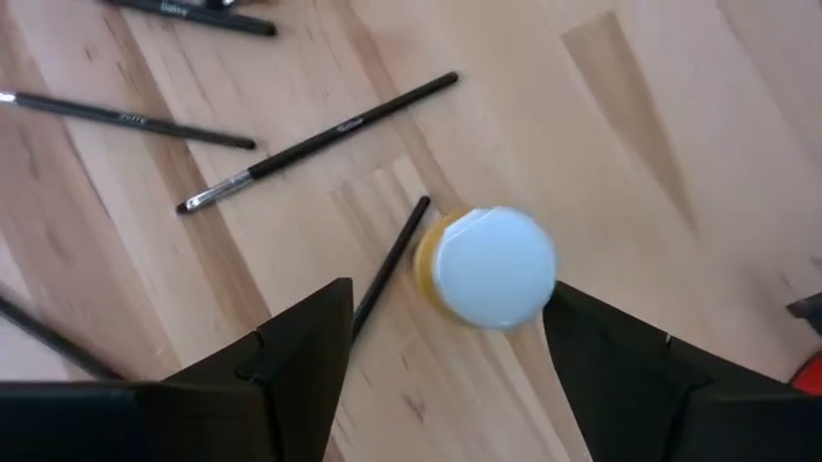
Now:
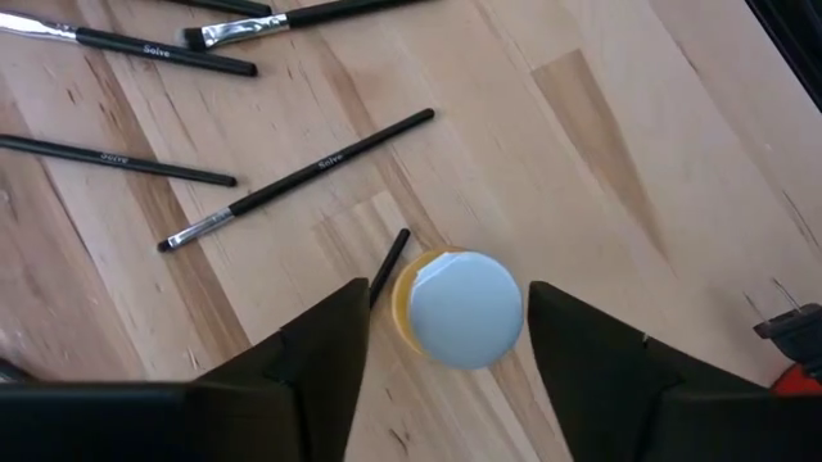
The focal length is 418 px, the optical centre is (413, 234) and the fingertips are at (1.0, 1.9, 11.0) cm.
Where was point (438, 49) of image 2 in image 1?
[464, 10]
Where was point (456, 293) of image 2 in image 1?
[485, 253]
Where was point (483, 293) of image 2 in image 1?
[513, 253]
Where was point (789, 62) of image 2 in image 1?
out of view
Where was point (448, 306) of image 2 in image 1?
[476, 266]
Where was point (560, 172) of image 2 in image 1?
[587, 140]
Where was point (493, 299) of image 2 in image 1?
[524, 260]
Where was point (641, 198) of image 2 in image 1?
[672, 167]
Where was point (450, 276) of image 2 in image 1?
[480, 233]
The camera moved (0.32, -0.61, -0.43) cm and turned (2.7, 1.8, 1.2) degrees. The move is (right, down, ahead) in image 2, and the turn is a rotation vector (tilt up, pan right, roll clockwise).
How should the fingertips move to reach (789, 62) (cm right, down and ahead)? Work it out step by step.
In image 1: out of view, so can't triangulate
Estimated depth ≈ 22.7 cm
Right of the camera ≈ 20.7 cm
Down from the camera ≈ -9.5 cm
From the fingertips = (right, down, depth) − fingertips = (20.7, -9.5, 22.7) − (1.0, 1.9, 11.0) = (19.7, -11.4, 11.7) cm
Between the fingers? no
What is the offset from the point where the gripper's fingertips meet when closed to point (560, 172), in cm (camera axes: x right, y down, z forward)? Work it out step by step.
In image 1: (587, 140)
Lens distortion: small
Corrected for the turn = (587, 140) rotated by (-2.7, -1.8, -1.2) degrees = (568, 158)
Parallax in y = 158 − 172 = -14 px
Pixels from centre = 158 − 234 = -76 px
Depth = (focal length × move down − pixels from centre × move ahead) / parallax = (418 × (-0.61) − (-76) × (-0.43)) / (-14) = (-254.98 − 32.68) / (-14) = -287.66 / (-14) = 20.5 cm
Right of the camera = (x − centre x) × depth / focal length = (560 − 413) × 20.5 / 418 = 7.2 cm
Down from the camera = (y − centre y) × depth / focal length = (172 − 234) × 20.5 / 418 = -3.0 cm
From the fingertips = (right, down, depth) − fingertips = (7.2, -3.0, 20.5) − (1.0, 1.9, 11.0) = (6.2, -4.9, 9.5) cm
Between the fingers? no
